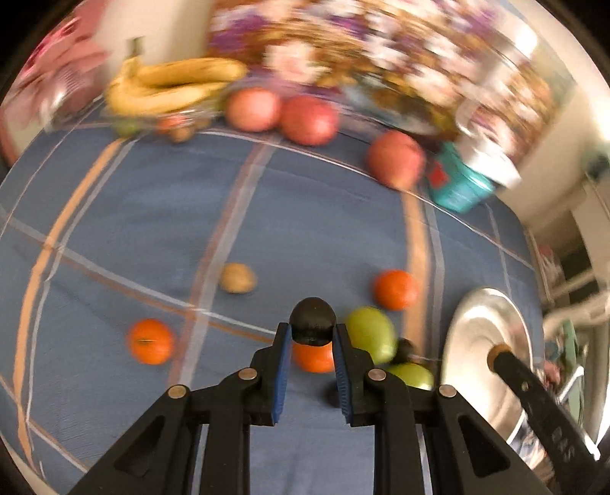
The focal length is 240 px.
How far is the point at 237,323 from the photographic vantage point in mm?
187

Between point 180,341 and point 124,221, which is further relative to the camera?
point 124,221

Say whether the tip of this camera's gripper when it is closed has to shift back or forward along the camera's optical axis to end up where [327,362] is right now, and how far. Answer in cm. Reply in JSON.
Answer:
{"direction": "forward", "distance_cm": 3.7}

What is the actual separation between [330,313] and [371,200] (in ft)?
0.640

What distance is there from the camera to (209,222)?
21.4 centimetres

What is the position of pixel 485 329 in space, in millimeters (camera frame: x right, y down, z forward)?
(252, 88, 254)

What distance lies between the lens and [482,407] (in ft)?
0.677

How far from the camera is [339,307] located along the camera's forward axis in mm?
214

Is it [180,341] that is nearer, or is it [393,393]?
[393,393]

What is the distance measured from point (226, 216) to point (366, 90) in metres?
0.272

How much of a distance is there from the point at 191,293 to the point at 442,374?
244 mm

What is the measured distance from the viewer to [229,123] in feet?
0.910

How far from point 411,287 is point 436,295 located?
0.214 ft

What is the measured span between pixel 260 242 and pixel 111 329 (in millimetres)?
168

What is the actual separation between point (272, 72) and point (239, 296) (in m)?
0.320

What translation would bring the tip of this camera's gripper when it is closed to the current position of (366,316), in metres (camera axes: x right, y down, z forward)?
(0.048, 0.006, 0.055)

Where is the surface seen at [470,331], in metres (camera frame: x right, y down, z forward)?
(0.211, 0.084, 0.244)

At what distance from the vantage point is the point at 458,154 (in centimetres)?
26.0

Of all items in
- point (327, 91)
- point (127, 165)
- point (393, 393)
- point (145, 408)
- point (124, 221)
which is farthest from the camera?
point (327, 91)

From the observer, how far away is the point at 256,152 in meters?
0.264

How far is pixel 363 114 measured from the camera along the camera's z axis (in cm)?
29.9

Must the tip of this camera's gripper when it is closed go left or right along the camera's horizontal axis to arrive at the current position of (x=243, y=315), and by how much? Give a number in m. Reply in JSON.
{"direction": "left", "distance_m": 0.055}

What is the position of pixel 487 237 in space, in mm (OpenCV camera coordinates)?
(329, -56, 337)

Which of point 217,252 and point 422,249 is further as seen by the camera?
point 422,249

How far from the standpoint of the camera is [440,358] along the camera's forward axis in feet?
0.723

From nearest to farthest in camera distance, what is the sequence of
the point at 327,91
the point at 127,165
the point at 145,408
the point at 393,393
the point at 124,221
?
the point at 393,393
the point at 145,408
the point at 124,221
the point at 127,165
the point at 327,91

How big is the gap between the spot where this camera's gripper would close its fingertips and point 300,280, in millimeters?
88
